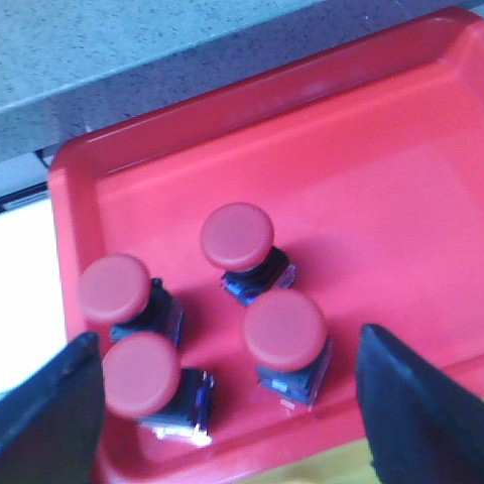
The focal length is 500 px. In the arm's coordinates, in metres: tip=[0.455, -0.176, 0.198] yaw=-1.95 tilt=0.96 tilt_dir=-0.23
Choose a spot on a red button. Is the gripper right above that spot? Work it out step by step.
Red button: pixel (142, 370)
Where the gripper would land: (305, 468)
Error right in the picture ≈ -0.063 m
Error up in the picture ≈ 0.034 m
Picture right, in the arm's axes = (cos(yaw), sin(yaw)) = (cos(-1.95), sin(-1.95)) = (-0.370, -0.929)
Picture up, in the arm's axes = (-sin(yaw), cos(yaw)) = (0.929, -0.370)
Move = error right * picture right + error up * picture up = -0.063 * (-0.370, -0.929) + 0.034 * (0.929, -0.370) = (0.055, 0.046) m
New position = tip + move = (0.455, -0.176) + (0.055, 0.046) = (0.510, -0.130) m
Distance to move = sqrt(0.055^2 + 0.046^2) = 0.072 m
Lined up (within 0.02 m)? 0.072 >= 0.02, so no
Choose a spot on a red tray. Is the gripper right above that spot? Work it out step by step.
Red tray: pixel (393, 151)
Where the gripper would land: (305, 468)
Error right in the picture ≈ 0.079 m
Error up in the picture ≈ 0.198 m
Picture right, in the arm's axes = (cos(yaw), sin(yaw)) = (cos(-1.95), sin(-1.95)) = (-0.370, -0.929)
Picture up, in the arm's axes = (-sin(yaw), cos(yaw)) = (0.929, -0.370)
Move = error right * picture right + error up * picture up = 0.079 * (-0.370, -0.929) + 0.198 * (0.929, -0.370) = (0.155, -0.147) m
New position = tip + move = (0.455, -0.176) + (0.155, -0.147) = (0.610, -0.323) m
Distance to move = sqrt(0.155^2 + (-0.147)^2) = 0.214 m
Lined up (within 0.02 m)? 0.214 >= 0.02, so no
